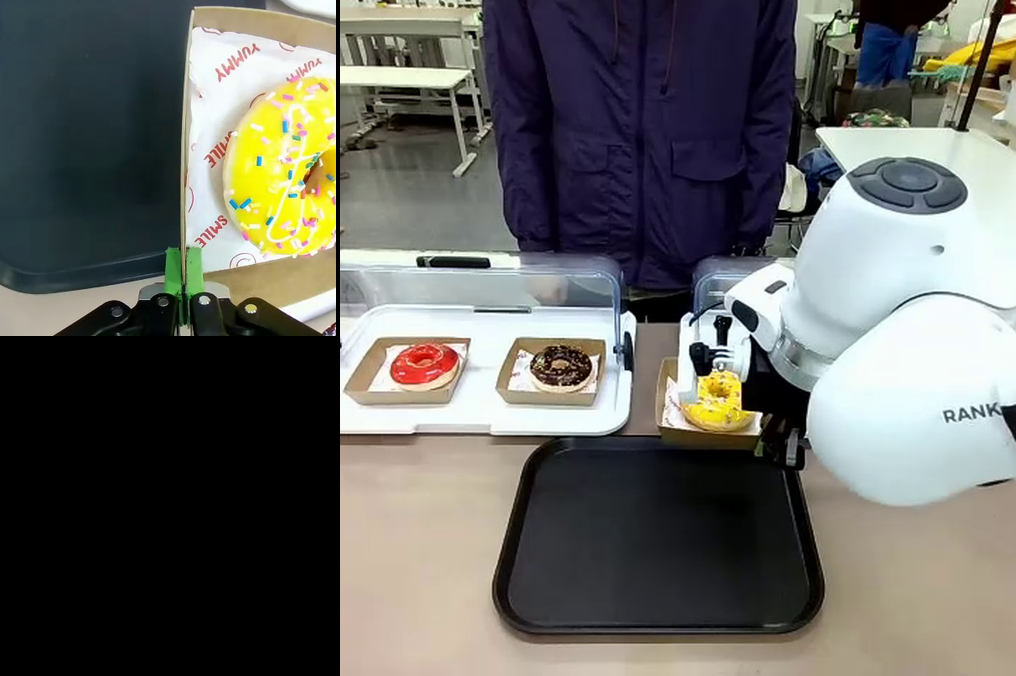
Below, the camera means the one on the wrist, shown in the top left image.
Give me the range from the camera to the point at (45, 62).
20.5 cm.
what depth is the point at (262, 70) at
13.4 cm.
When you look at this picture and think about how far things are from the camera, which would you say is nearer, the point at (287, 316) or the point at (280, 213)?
The point at (287, 316).
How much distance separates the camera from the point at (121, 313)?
9.5 cm.
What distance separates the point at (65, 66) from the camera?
20.9 cm.
